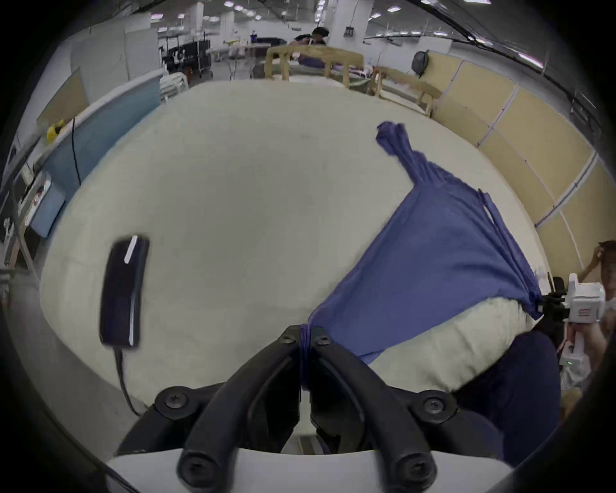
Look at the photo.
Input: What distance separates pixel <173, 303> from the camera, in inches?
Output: 6 inches
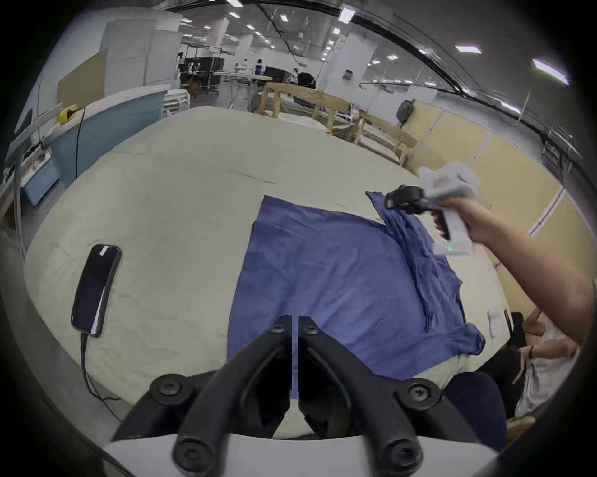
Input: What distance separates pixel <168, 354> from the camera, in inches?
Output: 6 inches
